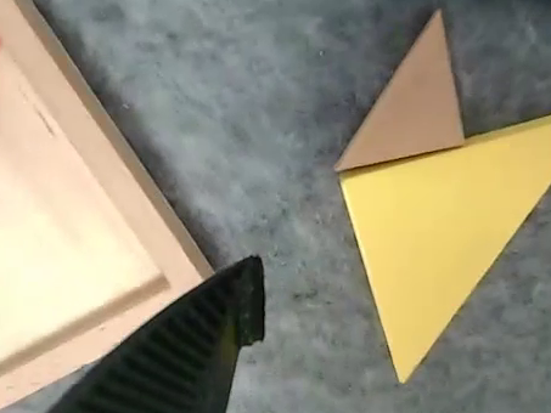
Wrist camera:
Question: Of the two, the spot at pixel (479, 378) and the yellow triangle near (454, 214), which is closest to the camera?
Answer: yellow triangle near (454, 214)

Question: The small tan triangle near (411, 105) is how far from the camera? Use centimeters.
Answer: 14.1

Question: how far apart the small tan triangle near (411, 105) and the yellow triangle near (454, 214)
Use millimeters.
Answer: 33

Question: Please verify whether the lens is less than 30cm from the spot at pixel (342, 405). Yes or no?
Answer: Yes.

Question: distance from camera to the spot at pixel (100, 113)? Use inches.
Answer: 6.1

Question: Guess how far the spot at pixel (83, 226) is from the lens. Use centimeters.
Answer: 17.0

